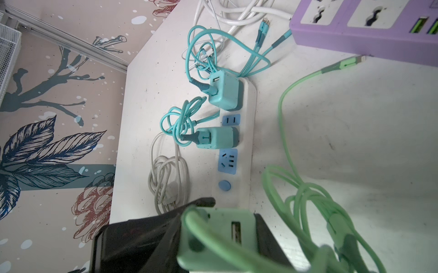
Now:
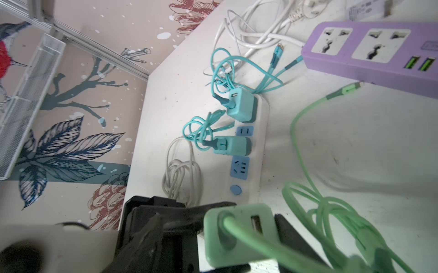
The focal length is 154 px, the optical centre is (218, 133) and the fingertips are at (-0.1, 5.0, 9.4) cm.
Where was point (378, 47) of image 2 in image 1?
[378, 10]
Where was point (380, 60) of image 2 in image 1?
[381, 25]
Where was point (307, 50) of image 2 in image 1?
[296, 22]
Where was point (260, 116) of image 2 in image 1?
[247, 103]
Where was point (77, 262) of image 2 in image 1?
out of view
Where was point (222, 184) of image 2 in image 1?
[210, 179]
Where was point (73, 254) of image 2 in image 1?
out of view
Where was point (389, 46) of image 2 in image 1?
[391, 7]
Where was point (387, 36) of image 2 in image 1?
out of view
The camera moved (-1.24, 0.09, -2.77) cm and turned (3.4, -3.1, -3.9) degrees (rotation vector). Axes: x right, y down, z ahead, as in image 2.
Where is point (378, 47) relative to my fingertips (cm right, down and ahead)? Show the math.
In image 1: (378, 10)
Lens distortion: small
With the camera's turn undone = (378, 10) rotated by (-3.4, 3.1, 3.9) degrees = (397, 29)
Parallax in x = 397 - 378 = 19 px
Pixels from centre = 397 - 218 = 179 px
Depth = (focal length · move right - pixels from centre · move ahead) / parallax = (154 · (-1.24) - 179 · (-2.77)) / 19 = (-190.96 - (-495.83)) / 19 = 304.87 / 19 = 16.0 cm
Right of the camera ≈ 16.7 cm
Down from the camera ≈ -8.5 cm
Offset = (right, down, depth) - fingertips = (16.7, -8.5, 16.0) - (-0.1, 5.0, 9.4) = (16.8, -13.5, 6.6) cm
Would closing now pinch that exact spot? no
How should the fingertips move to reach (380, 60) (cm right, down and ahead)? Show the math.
In image 1: (381, 25)
Lens distortion: small
With the camera's turn undone = (381, 25) rotated by (-3.4, 3.1, 3.9) degrees = (400, 44)
Parallax in x = 400 - 380 = 20 px
Pixels from centre = 400 - 218 = 182 px
Depth = (focal length · move right - pixels from centre · move ahead) / parallax = (154 · (-1.24) - 182 · (-2.77)) / 20 = (-190.96 - (-504.14)) / 20 = 313.18 / 20 = 15.7 cm
Right of the camera ≈ 16.6 cm
Down from the camera ≈ -7.1 cm
Offset = (right, down, depth) - fingertips = (16.6, -7.1, 15.7) - (-0.1, 5.0, 9.4) = (16.7, -12.1, 6.3) cm
Would closing now pinch that exact spot? no
